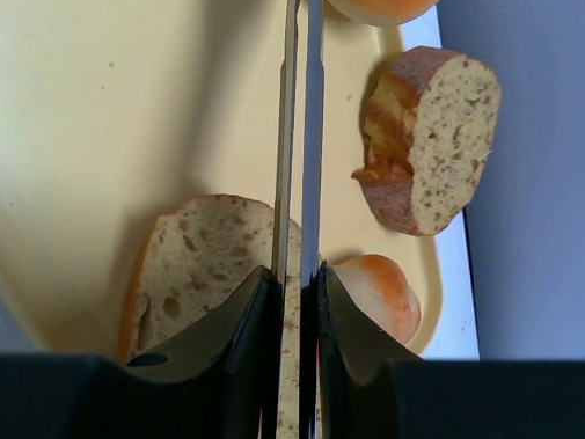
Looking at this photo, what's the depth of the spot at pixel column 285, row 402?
169mm

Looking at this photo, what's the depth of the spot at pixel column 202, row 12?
176mm

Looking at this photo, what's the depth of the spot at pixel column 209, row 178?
188mm

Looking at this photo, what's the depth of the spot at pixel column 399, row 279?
236mm

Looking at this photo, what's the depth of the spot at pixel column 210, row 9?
179mm

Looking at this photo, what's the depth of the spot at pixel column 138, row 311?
147mm

